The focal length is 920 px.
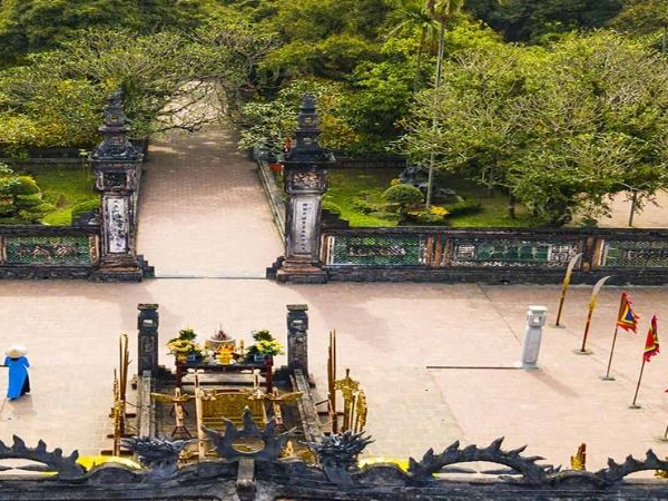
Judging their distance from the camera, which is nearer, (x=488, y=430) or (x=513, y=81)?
(x=488, y=430)

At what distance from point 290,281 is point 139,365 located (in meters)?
6.28

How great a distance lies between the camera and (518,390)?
55.8ft

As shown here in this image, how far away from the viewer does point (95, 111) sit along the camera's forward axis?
29557 millimetres

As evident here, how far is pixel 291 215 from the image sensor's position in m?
21.1

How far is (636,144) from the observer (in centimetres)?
2282

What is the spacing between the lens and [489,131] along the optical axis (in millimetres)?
24162

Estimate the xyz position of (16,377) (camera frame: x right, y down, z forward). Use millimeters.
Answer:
(-5348, 2152, 14998)

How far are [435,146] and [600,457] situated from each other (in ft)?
41.0

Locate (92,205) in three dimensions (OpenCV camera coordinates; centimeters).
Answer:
(-687, -129, 2564)

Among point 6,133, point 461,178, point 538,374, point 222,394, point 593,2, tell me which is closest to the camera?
point 222,394

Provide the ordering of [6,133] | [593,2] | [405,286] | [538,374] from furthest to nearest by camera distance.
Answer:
[593,2], [6,133], [405,286], [538,374]

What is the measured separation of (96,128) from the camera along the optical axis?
30.1m

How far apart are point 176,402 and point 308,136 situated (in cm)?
813

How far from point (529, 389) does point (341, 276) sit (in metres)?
6.08

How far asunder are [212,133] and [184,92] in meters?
6.92

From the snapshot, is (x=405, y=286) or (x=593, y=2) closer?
(x=405, y=286)

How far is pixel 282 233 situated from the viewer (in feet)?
84.0

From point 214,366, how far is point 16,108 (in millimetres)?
19567

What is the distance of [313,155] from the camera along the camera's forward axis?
20.5 m

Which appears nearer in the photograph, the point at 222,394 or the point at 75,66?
the point at 222,394

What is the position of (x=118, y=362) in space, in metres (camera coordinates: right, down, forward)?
(-4.05, 2.11, 16.97)

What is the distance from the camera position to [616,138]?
22518 mm
